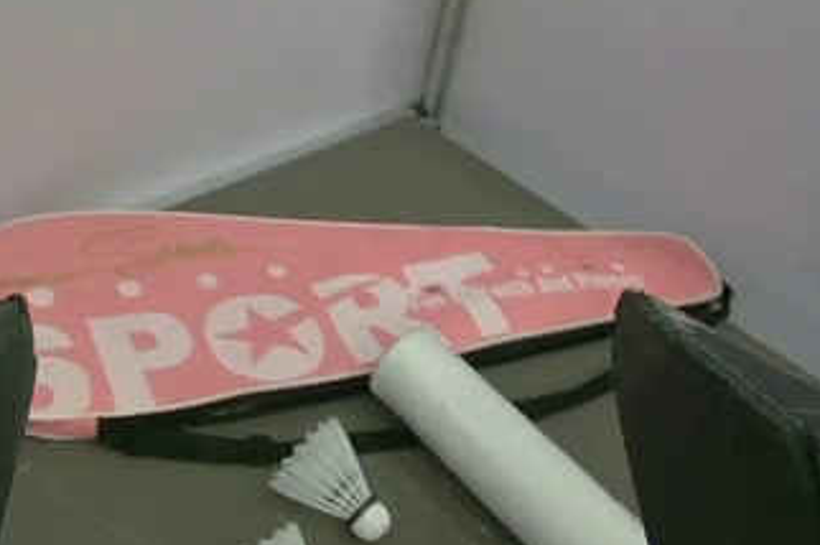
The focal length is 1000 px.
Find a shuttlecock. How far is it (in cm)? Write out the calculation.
Location: (324, 477)
Edge pixels: (297, 446), (385, 534)
Span in pixels = sqrt((385 - 297)**2 + (534 - 446)**2) = 124 px
True span ~ 8.3 cm
Distance = focal length * true span / span in pixels = 1000 * 8.3 / 124 = 66.9 cm
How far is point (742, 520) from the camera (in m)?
0.102
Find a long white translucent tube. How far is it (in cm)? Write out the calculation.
Location: (510, 464)
Edge pixels: (520, 540), (586, 473)
Span in pixels = sqrt((586 - 520)**2 + (540 - 473)**2) = 94 px
True span ~ 6.3 cm
Distance = focal length * true span / span in pixels = 1000 * 6.3 / 94 = 67.0 cm
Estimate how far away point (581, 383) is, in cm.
82.2
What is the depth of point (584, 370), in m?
0.835
